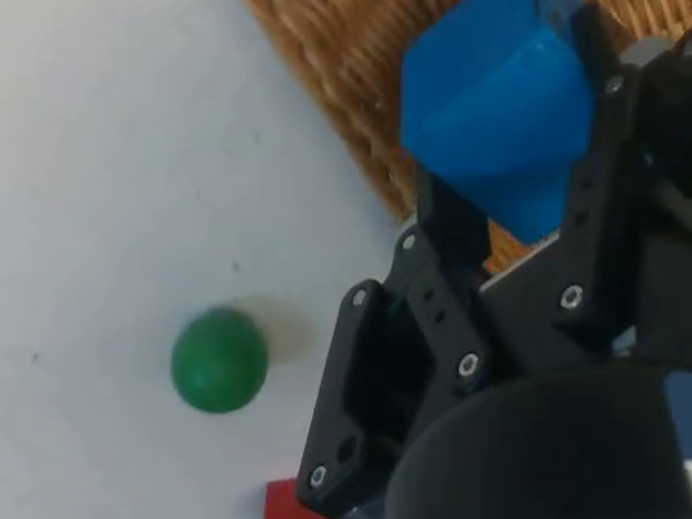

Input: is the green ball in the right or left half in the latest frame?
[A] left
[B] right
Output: A
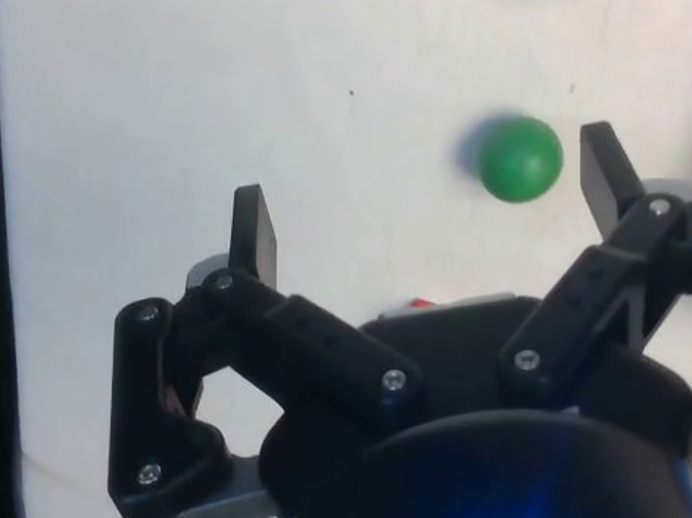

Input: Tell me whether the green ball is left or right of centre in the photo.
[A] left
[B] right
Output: B
